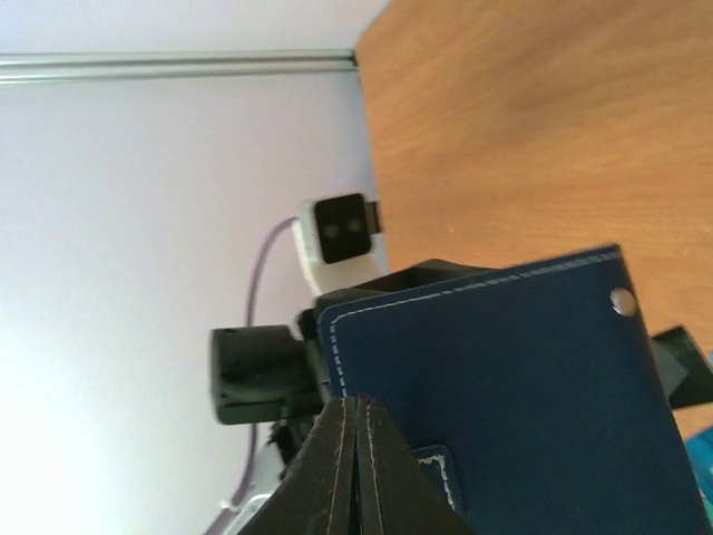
So how far away from us is pixel (189, 27) in this picture (meters)? Answer in a sentence.
That's 0.569 meters.
How far off is pixel (189, 27) from pixel (84, 244) (meters)? Tell me briefly.
About 0.341 meters.
I need the actual distance from pixel (427, 258) to pixel (496, 276), not the on-screen one. Answer in meters. Answer in a sentence.
That's roughly 0.511 meters.
For this image, determine the depth of pixel (496, 276). Answer in meters. Tell me briefly.
About 0.115 meters.
